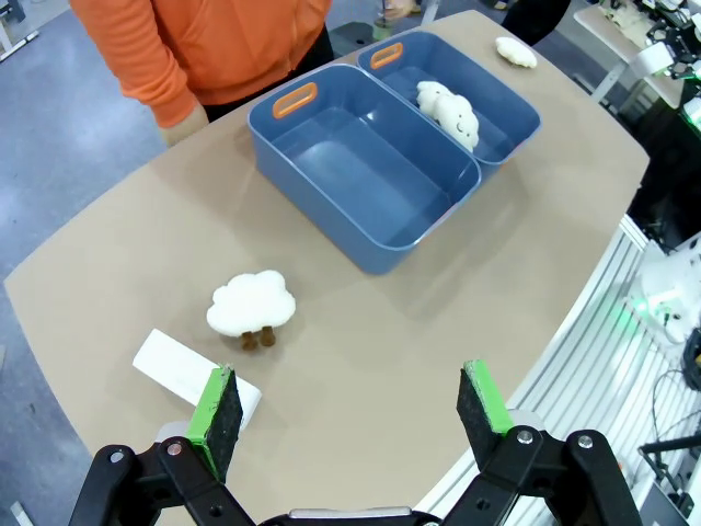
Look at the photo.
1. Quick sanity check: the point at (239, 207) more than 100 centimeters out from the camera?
No.
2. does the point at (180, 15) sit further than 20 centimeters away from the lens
Yes.
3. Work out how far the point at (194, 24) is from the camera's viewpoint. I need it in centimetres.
About 46.8 centimeters.
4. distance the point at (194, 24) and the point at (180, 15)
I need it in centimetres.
About 2.8 centimeters.
